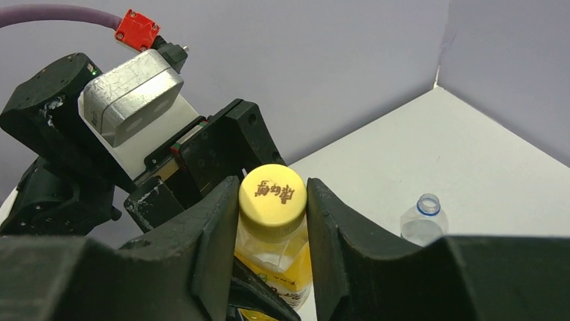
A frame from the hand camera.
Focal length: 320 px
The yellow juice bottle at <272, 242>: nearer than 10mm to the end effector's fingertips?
Nope.

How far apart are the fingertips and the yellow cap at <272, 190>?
~1.6cm.

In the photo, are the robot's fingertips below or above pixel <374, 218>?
Above.

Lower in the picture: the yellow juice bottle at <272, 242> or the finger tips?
The yellow juice bottle at <272, 242>.

